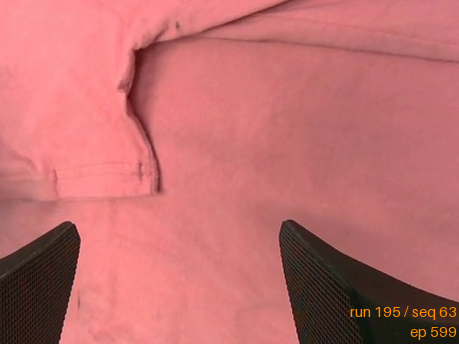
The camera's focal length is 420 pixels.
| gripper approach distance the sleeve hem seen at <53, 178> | 12 cm |
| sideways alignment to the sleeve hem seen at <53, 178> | 10 cm left |
